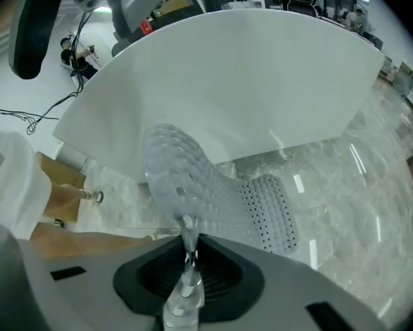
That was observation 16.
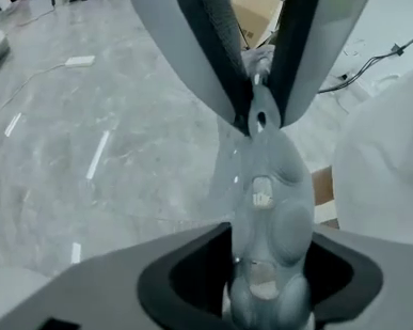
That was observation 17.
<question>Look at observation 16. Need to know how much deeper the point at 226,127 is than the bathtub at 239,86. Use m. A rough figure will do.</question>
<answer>0.14</answer>
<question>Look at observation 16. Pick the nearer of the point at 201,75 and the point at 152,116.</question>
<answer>point at 201,75</answer>
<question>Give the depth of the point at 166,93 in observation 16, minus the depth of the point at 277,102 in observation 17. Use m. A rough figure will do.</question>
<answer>0.24</answer>
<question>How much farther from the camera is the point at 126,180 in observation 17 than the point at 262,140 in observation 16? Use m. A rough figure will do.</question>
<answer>0.26</answer>
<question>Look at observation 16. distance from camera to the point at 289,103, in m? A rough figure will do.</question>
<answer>0.38</answer>
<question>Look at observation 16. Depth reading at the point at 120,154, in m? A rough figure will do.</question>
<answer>0.49</answer>
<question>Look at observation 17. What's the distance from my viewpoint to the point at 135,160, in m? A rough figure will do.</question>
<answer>0.85</answer>
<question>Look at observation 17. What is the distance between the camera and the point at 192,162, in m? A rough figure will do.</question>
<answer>0.89</answer>
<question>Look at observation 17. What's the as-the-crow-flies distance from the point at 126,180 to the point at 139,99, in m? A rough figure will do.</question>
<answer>0.53</answer>
